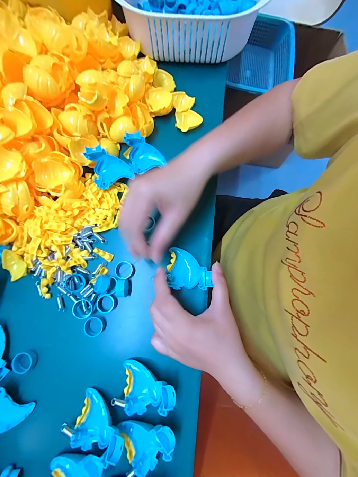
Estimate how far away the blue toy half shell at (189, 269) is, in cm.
28.5
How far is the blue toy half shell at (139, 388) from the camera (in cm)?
24.9
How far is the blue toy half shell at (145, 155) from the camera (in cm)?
32.4
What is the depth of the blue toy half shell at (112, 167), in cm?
31.1
